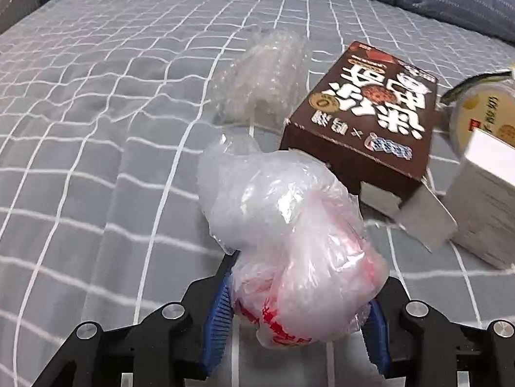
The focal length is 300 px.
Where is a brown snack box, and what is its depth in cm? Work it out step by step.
Position in the image: (370, 121)
Edge pixels: (307, 94), (430, 151)
Apparent span = sqrt((430 - 307)^2 + (151 - 94)^2) = 136 px
Actual span ≈ 9.0 cm
Distance = focal length * actual span / apparent span = 300 * 9.0 / 136 = 19.9 cm
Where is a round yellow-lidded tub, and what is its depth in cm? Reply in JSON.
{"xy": [496, 112], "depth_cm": 20.6}
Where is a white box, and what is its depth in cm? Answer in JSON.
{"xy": [505, 195], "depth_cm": 14.2}
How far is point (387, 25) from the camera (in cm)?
52.3
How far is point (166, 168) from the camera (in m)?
0.185
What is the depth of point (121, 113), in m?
0.226
